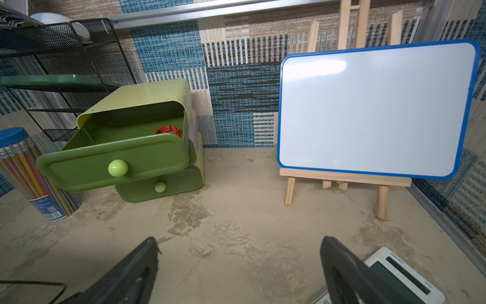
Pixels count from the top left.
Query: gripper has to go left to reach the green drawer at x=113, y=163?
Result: Yes.
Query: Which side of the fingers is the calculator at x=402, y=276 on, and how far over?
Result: Right by 24 cm.
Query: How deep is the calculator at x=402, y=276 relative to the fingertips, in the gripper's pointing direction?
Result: 9 cm.
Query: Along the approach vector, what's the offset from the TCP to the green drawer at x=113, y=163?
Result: 16 cm.
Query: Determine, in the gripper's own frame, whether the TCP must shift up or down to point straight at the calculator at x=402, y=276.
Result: Down.
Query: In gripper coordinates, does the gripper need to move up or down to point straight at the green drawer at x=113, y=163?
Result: Down.
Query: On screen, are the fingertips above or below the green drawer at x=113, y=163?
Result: Below.
